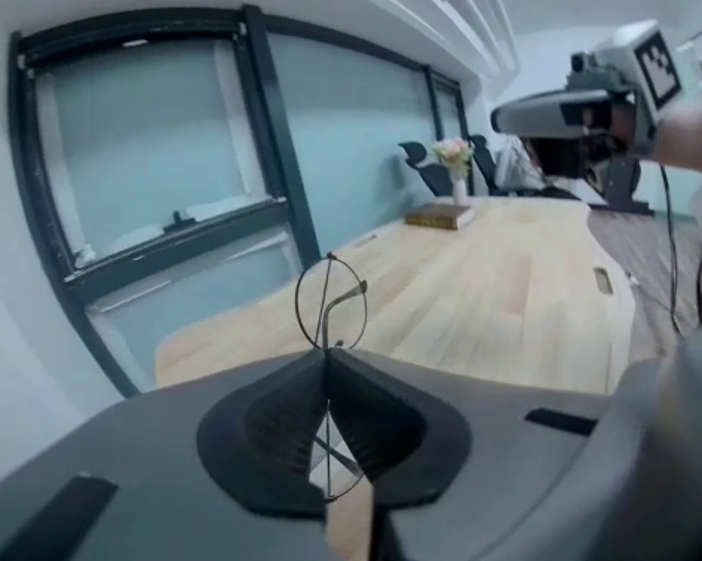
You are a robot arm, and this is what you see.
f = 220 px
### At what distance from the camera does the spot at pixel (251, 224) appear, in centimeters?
I'd estimate 78.0 centimeters.

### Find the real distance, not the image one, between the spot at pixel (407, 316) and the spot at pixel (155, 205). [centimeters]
Around 84.6 centimeters, point to point.

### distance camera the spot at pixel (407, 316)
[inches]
Close to 16.0 inches.

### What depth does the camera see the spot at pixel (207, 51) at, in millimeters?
About 481 millimeters from the camera.

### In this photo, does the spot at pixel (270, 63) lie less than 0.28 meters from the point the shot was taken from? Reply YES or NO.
NO.

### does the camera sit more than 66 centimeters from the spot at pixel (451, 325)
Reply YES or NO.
NO.

